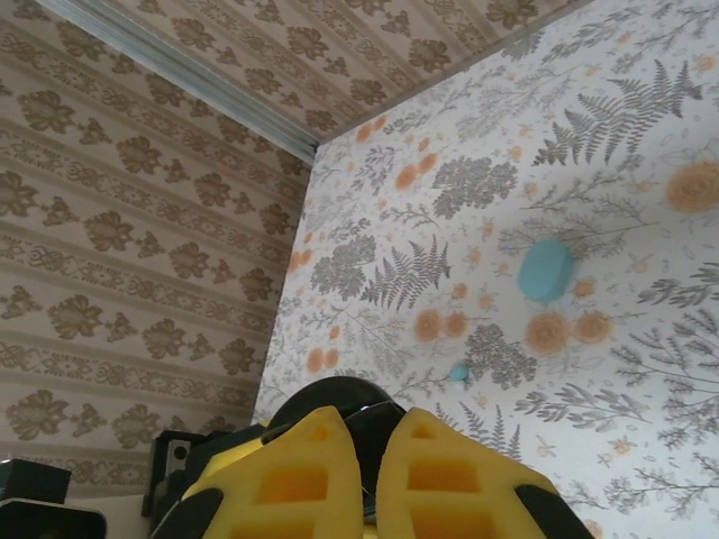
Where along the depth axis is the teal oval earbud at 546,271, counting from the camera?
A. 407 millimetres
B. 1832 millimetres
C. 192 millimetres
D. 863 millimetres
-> A. 407 millimetres
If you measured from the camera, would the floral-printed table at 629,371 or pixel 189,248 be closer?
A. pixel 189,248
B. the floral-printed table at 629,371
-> B. the floral-printed table at 629,371
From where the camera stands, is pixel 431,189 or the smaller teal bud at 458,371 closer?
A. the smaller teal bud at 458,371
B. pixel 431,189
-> A. the smaller teal bud at 458,371
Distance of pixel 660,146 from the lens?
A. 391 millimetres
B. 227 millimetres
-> A. 391 millimetres
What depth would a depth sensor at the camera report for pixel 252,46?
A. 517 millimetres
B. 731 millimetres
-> B. 731 millimetres
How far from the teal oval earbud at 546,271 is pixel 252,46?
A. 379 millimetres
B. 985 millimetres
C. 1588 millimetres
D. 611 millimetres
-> D. 611 millimetres
